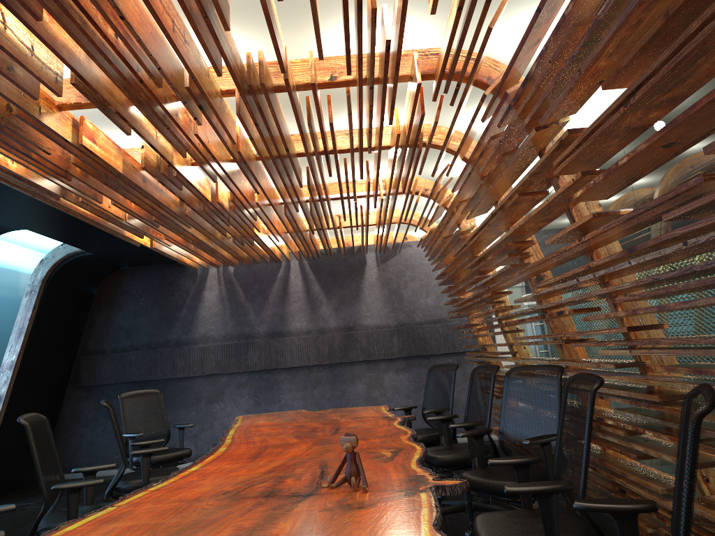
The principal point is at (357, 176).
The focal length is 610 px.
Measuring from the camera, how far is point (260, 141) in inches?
179

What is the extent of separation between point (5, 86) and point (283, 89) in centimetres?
156

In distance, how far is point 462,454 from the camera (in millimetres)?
4887

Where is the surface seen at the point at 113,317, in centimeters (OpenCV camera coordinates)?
(-386, 223, 969)

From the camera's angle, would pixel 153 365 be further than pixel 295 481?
Yes

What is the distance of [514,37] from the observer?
4530 mm

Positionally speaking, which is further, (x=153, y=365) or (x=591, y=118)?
(x=153, y=365)

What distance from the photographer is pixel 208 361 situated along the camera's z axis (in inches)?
373

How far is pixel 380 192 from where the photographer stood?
20.8ft

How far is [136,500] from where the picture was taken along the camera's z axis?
3056 mm

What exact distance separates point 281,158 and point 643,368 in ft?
9.22

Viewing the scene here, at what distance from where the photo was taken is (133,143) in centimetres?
595

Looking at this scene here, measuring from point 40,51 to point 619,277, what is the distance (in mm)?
3291

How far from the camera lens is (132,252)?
8.59 m

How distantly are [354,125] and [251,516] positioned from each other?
3.99m

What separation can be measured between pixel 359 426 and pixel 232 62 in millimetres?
3464

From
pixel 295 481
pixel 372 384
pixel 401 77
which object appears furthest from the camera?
pixel 372 384

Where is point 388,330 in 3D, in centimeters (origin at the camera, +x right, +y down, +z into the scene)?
(49, 241, 957)

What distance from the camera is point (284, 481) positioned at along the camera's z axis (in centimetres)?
317

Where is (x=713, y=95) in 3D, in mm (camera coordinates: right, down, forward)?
(1083, -246, 1864)

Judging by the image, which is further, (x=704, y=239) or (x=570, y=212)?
(x=570, y=212)

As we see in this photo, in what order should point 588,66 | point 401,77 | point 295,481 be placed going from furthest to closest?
point 401,77
point 295,481
point 588,66

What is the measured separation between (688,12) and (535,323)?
694cm
